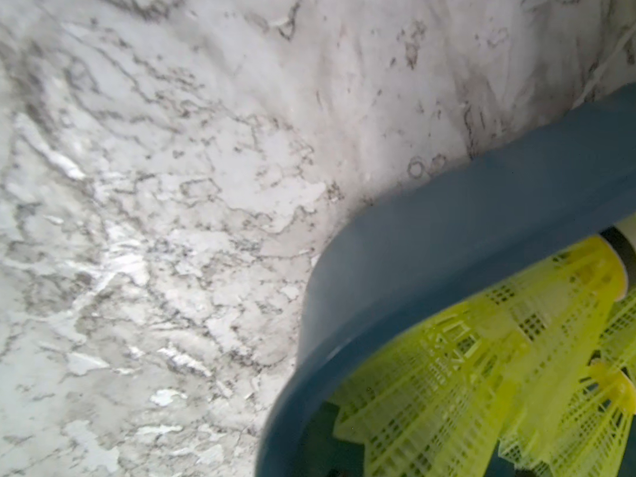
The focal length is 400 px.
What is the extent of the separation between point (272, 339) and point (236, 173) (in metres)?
0.06

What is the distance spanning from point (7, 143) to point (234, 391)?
9.1cm

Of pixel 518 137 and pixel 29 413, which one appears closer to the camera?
pixel 518 137

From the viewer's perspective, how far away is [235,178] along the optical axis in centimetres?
11.9

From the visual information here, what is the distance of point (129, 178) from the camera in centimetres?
11.9

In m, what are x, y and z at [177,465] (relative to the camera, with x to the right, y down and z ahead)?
(-0.051, 0.083, 0.166)

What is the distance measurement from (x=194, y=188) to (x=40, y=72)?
36 mm

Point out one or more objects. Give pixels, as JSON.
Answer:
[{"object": "box wall", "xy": [518, 199]}]

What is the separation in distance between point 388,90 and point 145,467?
0.15 m

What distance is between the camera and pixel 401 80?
108mm

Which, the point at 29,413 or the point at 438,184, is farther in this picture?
the point at 29,413

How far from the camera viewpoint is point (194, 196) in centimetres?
12.1

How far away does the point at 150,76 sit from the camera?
108mm

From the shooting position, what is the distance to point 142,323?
138mm

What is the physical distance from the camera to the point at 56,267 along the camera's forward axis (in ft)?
0.42

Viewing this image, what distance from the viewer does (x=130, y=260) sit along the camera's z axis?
0.422 ft

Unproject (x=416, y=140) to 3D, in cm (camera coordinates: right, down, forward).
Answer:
(3.0, -2.7, 11.5)
